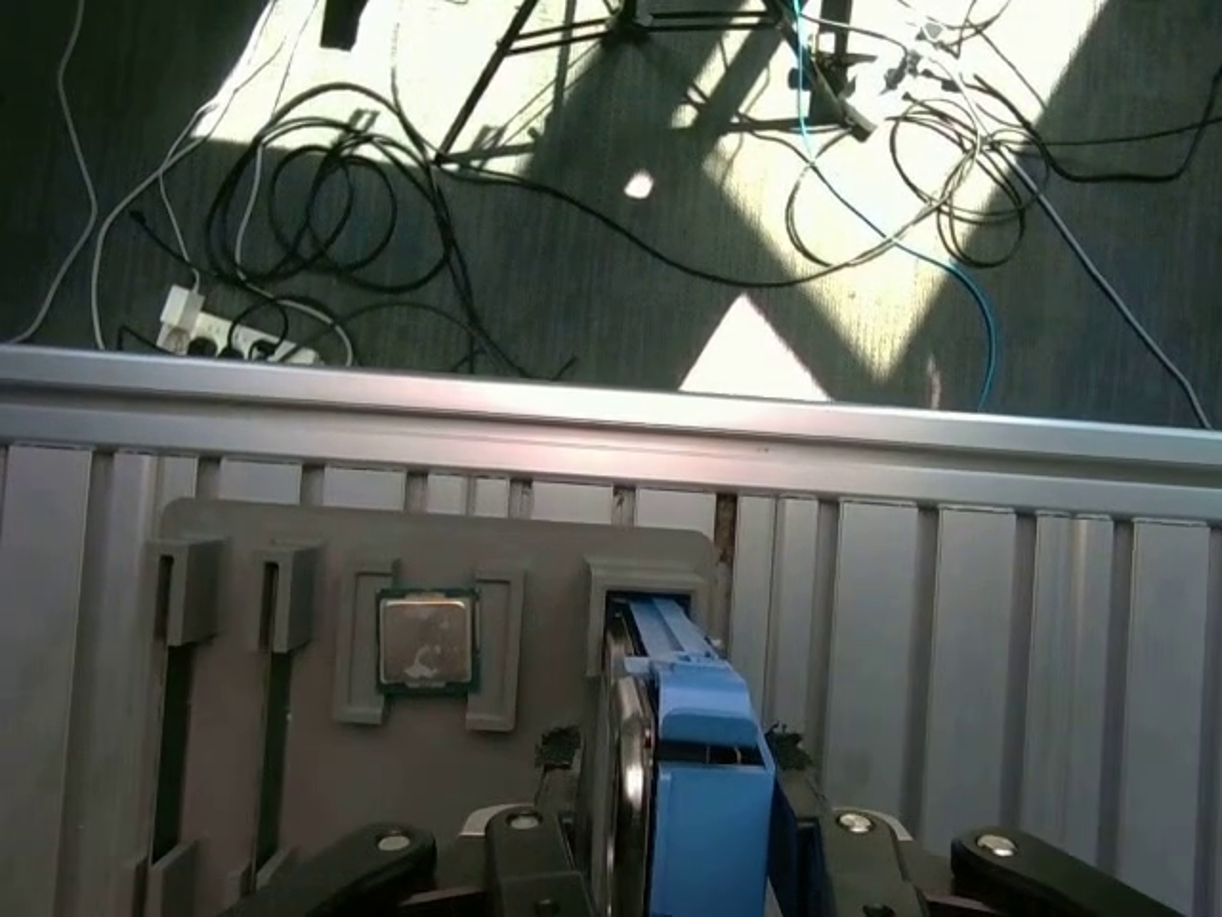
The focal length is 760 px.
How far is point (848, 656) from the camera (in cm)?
29.3
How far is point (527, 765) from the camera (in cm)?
27.9
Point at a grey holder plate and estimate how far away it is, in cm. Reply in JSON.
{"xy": [251, 767], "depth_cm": 27.4}
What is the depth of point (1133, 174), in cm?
114.7
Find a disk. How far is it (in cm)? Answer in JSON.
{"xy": [631, 774], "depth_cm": 13.2}
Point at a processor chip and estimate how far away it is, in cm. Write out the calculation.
Location: (424, 637)
Edges: (426, 593), (426, 688)
Apparent size = 688 - 593 = 95 px
Physical size ≈ 3.4 cm
Distance from the camera = focal length * physical size / apparent size = 760 * 3.4 / 95 = 27.2 cm
